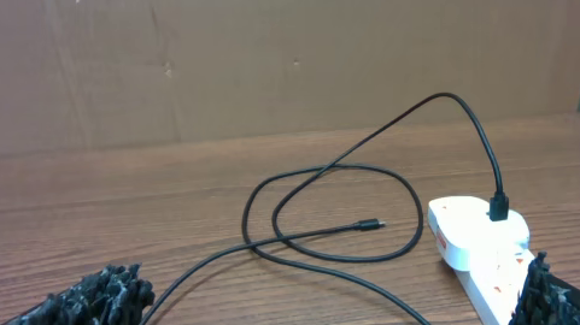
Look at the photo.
The forward distance from the fingertips along the gripper's axis to the connector at [499, 201] is 191 mm.
With respect to the fingers, the connector at [499, 201] is located on the right.
